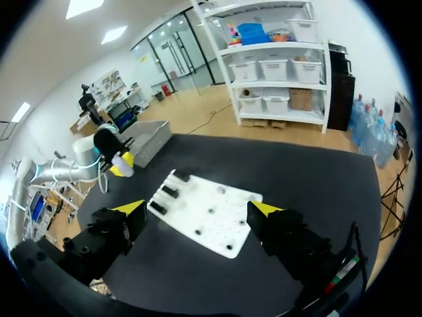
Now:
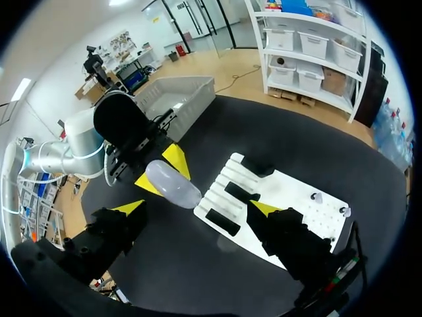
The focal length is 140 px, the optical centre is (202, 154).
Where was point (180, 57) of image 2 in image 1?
[166, 96]
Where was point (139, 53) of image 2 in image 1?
[128, 92]
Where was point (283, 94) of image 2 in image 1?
[255, 123]
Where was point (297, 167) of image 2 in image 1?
[214, 174]
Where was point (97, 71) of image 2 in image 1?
[90, 109]
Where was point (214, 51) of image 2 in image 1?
[195, 90]
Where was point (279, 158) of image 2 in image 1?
[202, 170]
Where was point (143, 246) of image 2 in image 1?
hidden
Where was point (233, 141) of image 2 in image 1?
[175, 164]
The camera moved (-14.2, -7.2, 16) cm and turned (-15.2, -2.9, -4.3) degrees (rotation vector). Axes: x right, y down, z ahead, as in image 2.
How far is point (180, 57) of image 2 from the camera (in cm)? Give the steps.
Match in image 1: (166, 96)
Lens distortion: too large to triangulate
Depth: about 353.0 cm
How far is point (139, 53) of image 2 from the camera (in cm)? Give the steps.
Match in image 1: (128, 92)
Lens distortion: too large to triangulate
Depth: about 305.0 cm
